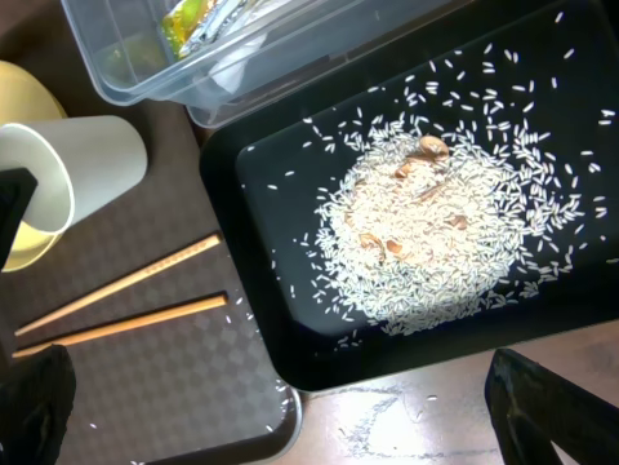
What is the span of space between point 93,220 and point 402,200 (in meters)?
0.26

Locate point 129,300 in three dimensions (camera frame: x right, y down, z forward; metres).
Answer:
(-0.155, 0.058, 0.348)

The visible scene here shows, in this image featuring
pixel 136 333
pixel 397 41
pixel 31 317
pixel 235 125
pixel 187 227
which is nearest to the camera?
pixel 397 41

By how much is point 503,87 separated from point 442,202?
0.08m

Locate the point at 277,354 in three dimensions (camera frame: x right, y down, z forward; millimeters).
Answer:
(-23, 87, 299)

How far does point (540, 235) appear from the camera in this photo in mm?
273

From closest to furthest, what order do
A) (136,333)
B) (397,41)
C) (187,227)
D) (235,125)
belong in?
(397,41) → (235,125) → (187,227) → (136,333)

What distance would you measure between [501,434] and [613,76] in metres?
0.25

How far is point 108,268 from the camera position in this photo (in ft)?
1.15

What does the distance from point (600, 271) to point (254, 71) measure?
0.835 ft

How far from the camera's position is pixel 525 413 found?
85mm

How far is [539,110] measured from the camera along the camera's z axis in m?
0.27

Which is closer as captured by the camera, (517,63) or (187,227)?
(517,63)

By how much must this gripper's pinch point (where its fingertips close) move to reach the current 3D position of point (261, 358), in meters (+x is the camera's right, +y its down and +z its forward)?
(-0.030, 0.064, 0.231)

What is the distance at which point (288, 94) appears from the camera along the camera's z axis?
0.28 meters

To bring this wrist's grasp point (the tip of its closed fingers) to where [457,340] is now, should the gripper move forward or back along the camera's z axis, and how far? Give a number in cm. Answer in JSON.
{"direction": "forward", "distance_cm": 18.4}

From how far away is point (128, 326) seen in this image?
0.35 m

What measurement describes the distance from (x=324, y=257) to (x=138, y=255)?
158 millimetres

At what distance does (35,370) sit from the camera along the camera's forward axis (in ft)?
0.26

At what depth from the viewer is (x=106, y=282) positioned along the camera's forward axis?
1.156 feet

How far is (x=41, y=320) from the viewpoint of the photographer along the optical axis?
373 millimetres

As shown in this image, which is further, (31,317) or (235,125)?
(31,317)

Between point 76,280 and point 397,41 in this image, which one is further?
point 76,280

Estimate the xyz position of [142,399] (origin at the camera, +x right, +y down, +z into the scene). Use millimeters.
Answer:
(-147, 147, 356)

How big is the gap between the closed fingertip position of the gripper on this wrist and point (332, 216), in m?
0.21

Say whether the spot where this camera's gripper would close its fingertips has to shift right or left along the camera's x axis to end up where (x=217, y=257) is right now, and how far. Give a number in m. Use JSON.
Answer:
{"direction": "left", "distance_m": 0.065}
